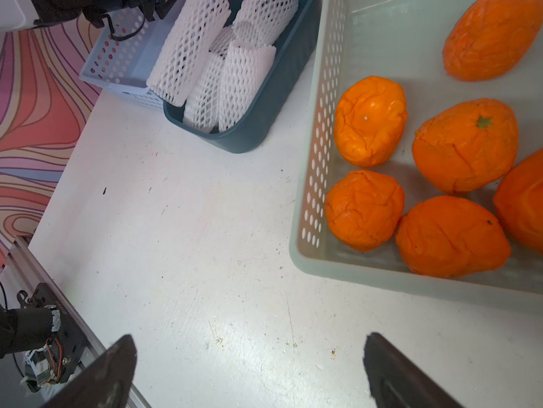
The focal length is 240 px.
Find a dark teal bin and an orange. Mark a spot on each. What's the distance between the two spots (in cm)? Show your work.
Dark teal bin: at (295, 43), depth ≈ 28.5 cm
Orange: at (370, 117), depth ≈ 22.2 cm
Gap in the image plane ≈ 12.1 cm
Depth gap = 28.5 − 22.2 = 6.3 cm
Straight-line distance = √(gap in the image plane² + depth gap²) = √(12.1² + 6.3²) = 13.6 cm
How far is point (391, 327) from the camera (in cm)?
21.5
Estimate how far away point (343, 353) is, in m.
0.226
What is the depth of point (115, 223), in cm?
43.0
